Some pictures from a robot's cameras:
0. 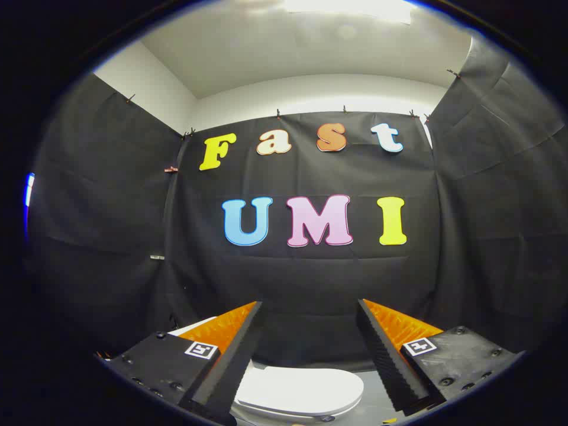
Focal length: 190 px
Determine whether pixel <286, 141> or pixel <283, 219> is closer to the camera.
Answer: pixel <283, 219>
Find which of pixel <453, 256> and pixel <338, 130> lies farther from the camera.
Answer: pixel <338, 130>
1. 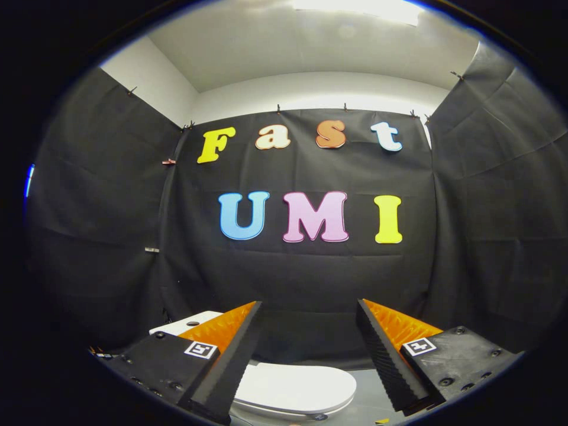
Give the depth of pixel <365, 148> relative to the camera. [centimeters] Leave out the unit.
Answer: 108.1
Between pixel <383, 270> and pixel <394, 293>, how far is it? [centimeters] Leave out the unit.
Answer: 17.0
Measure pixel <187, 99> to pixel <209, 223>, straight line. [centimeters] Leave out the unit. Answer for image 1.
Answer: 189.1
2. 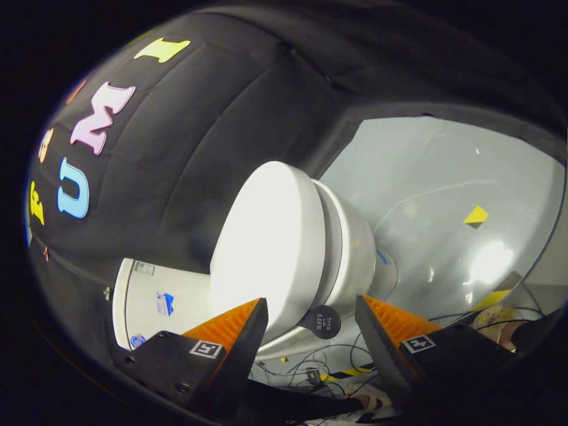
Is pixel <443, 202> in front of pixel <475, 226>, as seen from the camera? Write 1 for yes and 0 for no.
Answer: 0
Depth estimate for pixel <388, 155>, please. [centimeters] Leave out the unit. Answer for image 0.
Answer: 103.1
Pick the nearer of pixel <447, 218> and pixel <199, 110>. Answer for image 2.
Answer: pixel <447, 218>
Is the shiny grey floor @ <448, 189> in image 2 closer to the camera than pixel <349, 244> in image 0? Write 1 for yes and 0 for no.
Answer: 1
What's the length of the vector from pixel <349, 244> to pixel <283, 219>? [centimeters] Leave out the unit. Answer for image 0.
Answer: 38.8
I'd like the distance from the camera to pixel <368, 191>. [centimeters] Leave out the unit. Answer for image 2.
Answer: 61.2
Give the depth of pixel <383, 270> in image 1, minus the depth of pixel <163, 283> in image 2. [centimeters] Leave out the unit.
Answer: 43.4
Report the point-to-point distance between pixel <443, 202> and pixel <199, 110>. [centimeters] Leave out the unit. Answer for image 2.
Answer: 87.7
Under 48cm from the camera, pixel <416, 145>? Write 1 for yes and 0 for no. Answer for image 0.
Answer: 0
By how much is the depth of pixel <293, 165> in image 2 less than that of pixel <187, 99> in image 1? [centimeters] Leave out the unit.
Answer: 86.8
